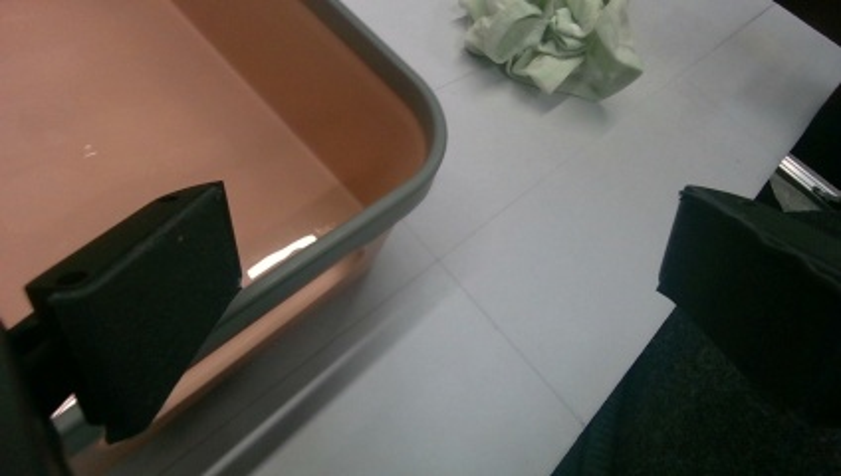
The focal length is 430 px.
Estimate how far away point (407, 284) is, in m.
0.21
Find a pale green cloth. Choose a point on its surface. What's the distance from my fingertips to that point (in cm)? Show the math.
Where the fingertips would meet: pixel (439, 219), depth ≈ 10.8 cm
Pale green cloth: pixel (558, 42), depth ≈ 29.6 cm
Ahead = object depth - fingertip depth = 29.6 - 10.8 = 18.8 cm
Right of the fingertips ≈ 9.0 cm
Down from the fingertips ≈ -13.1 cm
Straight-line distance = √(ahead² + right² + down²) = √(18.8² + 9.0² + (-13.1)²) = 24.6 cm
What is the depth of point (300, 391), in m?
0.18
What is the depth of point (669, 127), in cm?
33.2
